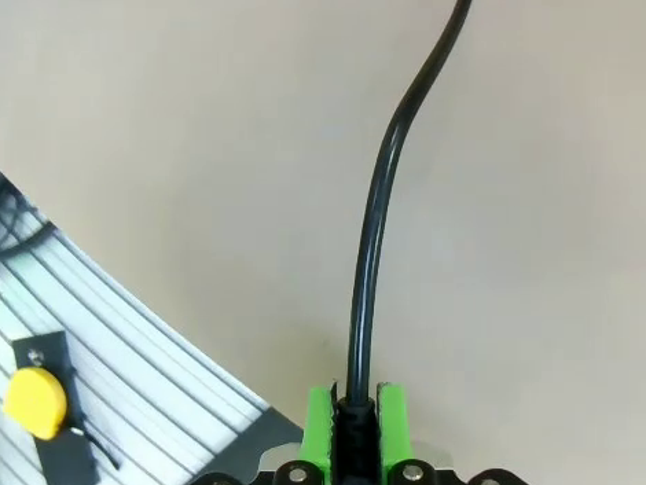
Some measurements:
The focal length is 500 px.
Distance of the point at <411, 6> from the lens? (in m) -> About 0.272 meters.
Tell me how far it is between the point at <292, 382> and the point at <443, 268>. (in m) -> About 0.102 meters.
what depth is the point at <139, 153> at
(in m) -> About 0.274 meters.
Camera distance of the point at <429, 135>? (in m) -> About 0.266 meters.
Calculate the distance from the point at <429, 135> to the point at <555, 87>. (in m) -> About 0.087 meters.
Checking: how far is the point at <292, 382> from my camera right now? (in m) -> About 0.261 meters.
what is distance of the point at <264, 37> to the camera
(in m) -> About 0.275 meters.
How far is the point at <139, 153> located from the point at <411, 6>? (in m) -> About 0.181 meters.
